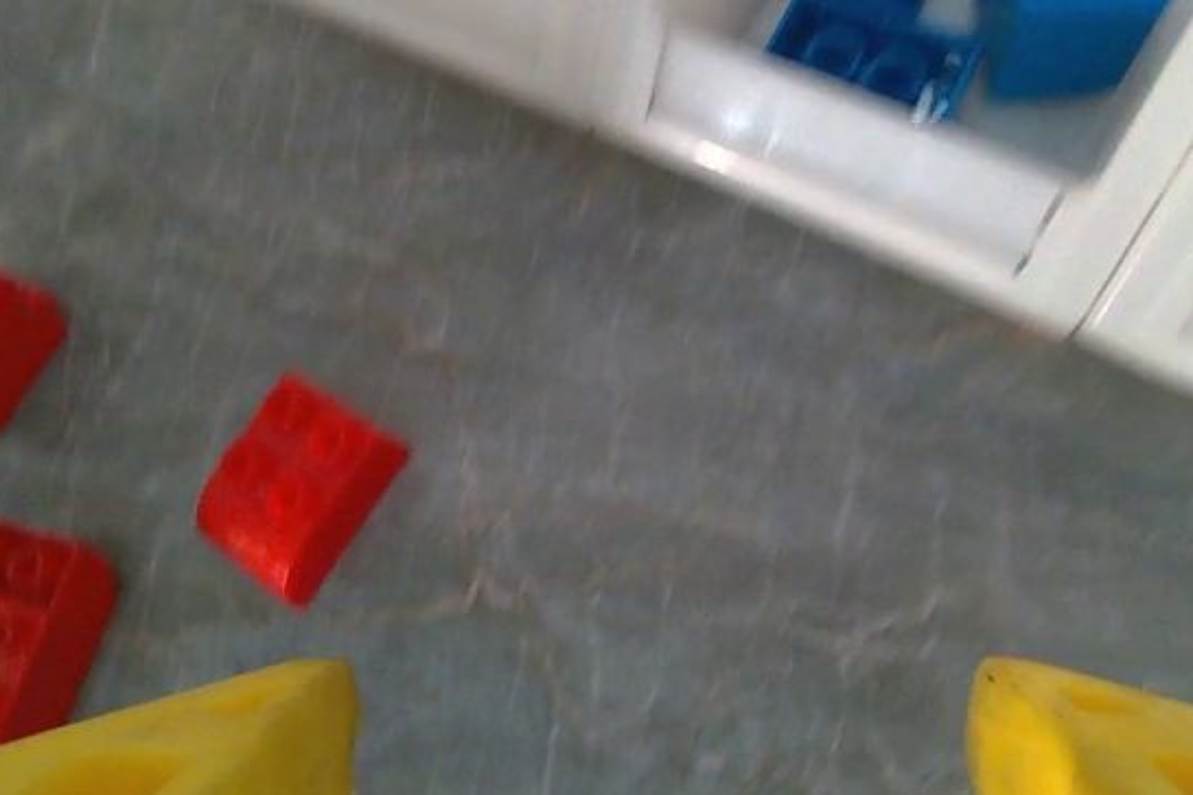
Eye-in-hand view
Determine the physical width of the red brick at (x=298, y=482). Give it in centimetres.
3.5

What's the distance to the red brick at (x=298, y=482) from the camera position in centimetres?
19.7

